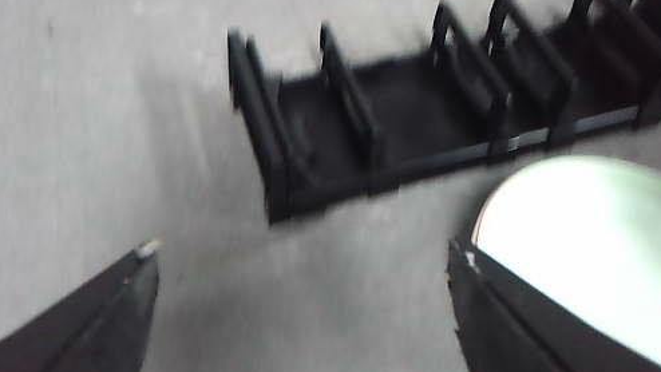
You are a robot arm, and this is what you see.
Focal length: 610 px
Does the ray from the fingers go within 4.7 centimeters of the black slotted plastic dish rack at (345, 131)? no
Approach-axis distance from fingertips to the black slotted plastic dish rack, please. approx. 33.1 centimeters
